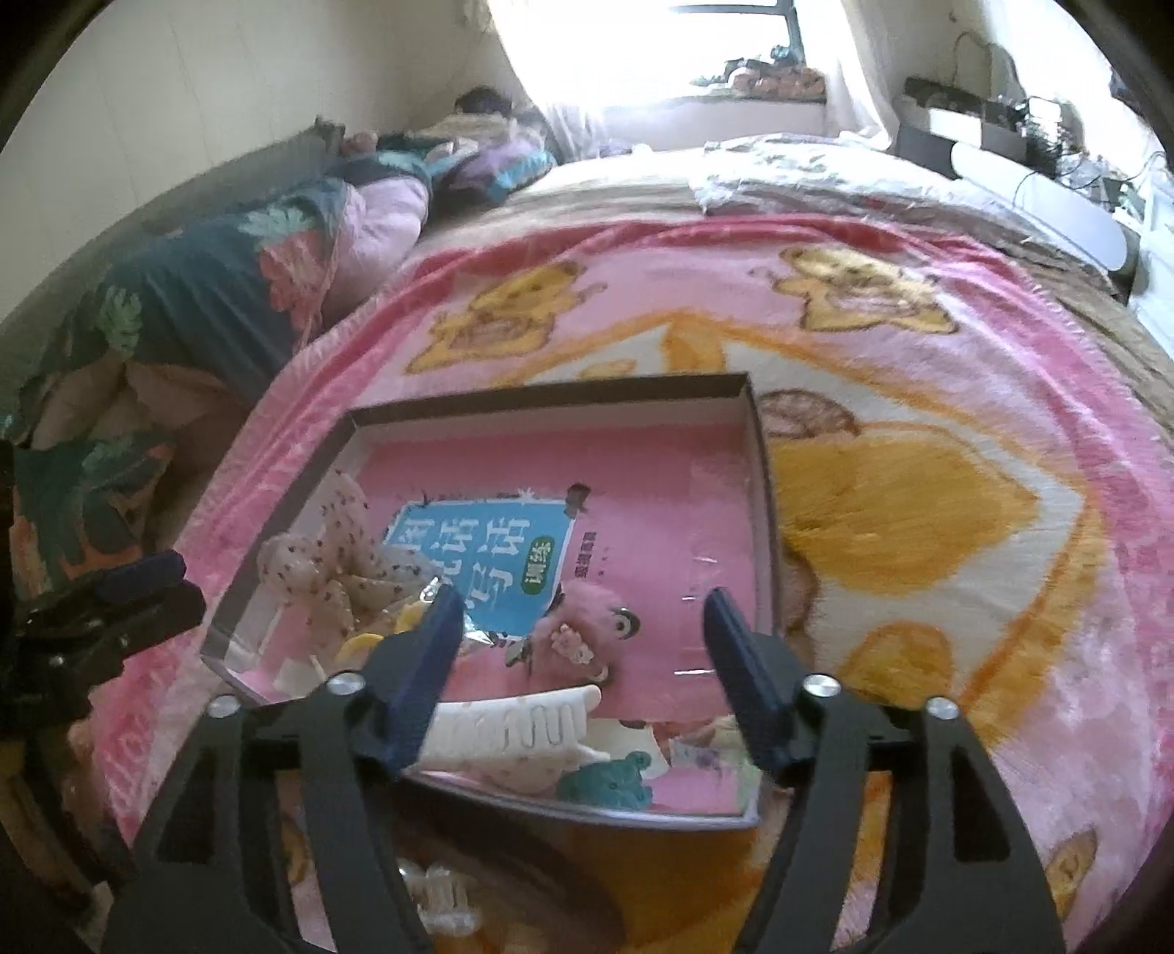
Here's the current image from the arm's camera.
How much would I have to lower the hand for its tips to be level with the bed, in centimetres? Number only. 7.4
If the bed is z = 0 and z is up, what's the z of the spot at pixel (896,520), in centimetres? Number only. 0.0
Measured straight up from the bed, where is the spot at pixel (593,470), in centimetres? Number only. 0.0
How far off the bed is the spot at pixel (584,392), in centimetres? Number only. 2.9
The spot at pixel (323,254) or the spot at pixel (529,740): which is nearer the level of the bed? spot at pixel (529,740)
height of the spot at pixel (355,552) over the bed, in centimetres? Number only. 3.0
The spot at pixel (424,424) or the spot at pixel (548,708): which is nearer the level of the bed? spot at pixel (424,424)
